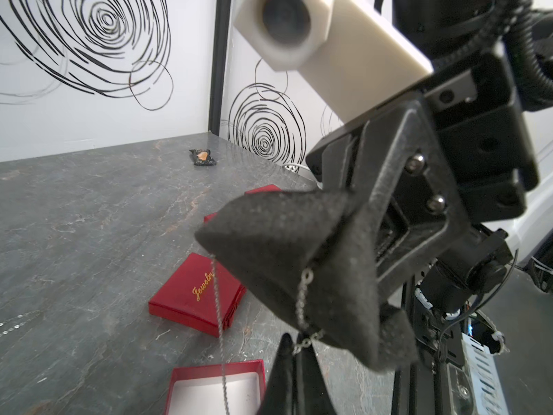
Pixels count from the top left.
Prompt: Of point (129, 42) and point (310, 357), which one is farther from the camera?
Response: Point (129, 42)

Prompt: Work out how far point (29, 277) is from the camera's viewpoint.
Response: 28.8 cm

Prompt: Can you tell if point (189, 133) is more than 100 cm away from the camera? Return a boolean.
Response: False

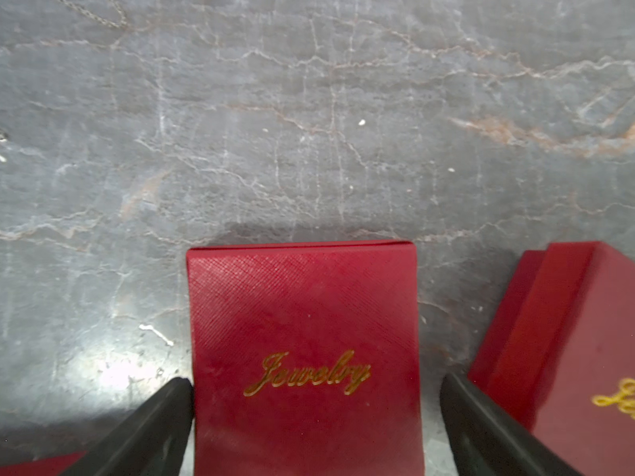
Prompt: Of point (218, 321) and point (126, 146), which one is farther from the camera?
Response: Point (126, 146)

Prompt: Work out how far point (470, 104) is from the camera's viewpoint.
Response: 12.6 cm

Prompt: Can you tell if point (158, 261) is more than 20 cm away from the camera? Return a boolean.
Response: False

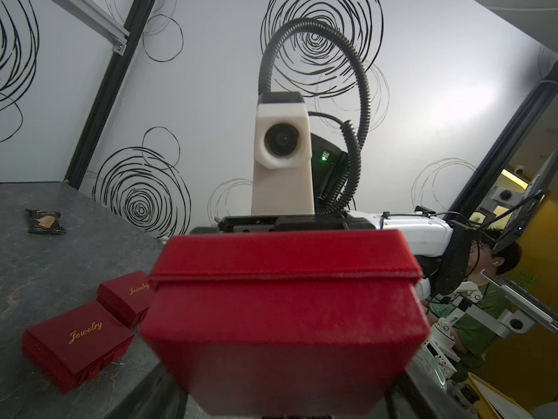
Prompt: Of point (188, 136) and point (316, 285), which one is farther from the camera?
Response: Point (188, 136)

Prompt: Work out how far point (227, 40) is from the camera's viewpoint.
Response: 64.8 cm

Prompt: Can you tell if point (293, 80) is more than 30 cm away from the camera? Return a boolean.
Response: True

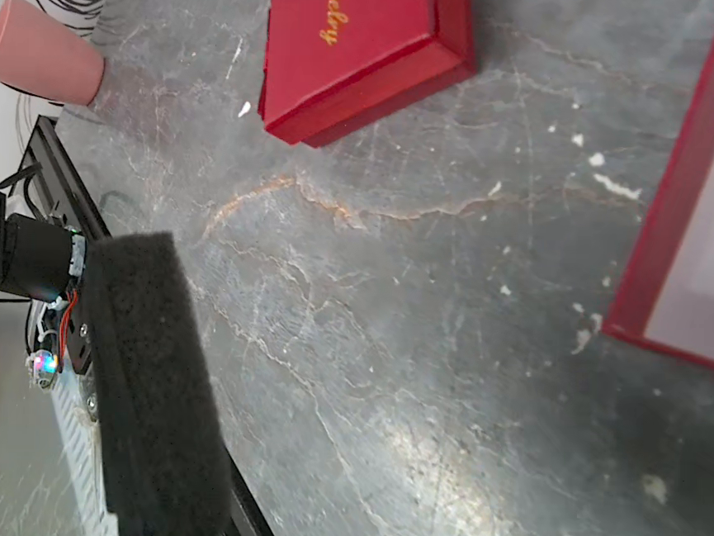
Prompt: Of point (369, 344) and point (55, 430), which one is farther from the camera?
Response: Point (55, 430)

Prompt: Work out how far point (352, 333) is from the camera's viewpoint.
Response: 24.1 cm

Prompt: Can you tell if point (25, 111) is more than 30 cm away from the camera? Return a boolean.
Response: True

